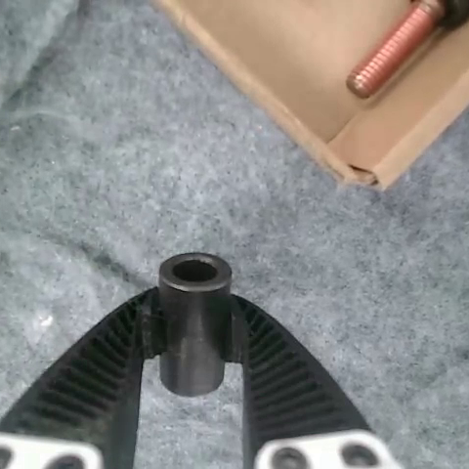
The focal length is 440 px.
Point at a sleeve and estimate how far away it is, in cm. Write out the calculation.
Position in the image: (193, 337)
Edge pixels: (189, 253), (198, 395)
Size in the image = √((198 − 189)² + (395 − 253)²) = 142 px
Actual size ≈ 3.9 cm
Depth = focal length × actual size ÷ size in the image = 440 × 3.9 ÷ 142 = 12.1 cm
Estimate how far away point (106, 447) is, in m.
0.076
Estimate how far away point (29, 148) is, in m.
0.141
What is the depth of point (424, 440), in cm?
15.9
